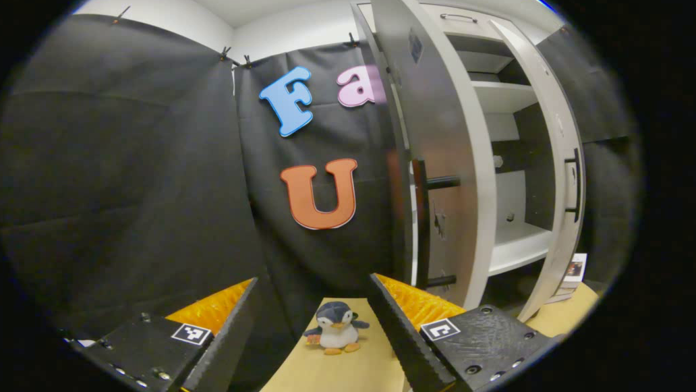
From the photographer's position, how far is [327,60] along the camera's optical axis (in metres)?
0.821

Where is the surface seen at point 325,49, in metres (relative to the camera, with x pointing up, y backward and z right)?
(0.789, -0.803, -0.076)

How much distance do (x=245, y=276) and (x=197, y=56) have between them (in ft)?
3.573

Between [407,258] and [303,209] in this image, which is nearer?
[407,258]

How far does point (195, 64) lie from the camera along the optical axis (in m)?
0.537

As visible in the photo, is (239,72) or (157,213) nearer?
(157,213)

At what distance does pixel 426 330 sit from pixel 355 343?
72.2 centimetres

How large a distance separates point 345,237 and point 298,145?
0.513 m

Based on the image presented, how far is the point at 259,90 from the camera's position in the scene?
83.6 cm

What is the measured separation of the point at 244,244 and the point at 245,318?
2.667 feet

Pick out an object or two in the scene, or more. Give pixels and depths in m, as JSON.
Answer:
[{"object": "plush penguin", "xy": [336, 334], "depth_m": 0.545}]

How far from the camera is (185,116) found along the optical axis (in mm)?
550

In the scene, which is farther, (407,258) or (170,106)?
(170,106)

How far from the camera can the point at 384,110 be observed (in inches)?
16.30

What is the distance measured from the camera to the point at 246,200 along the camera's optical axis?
83.7 cm

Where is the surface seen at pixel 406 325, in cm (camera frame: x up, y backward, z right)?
(-6.9, -8.2, 3.0)

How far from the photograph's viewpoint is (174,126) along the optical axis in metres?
0.510

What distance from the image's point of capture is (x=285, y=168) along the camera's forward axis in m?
0.921
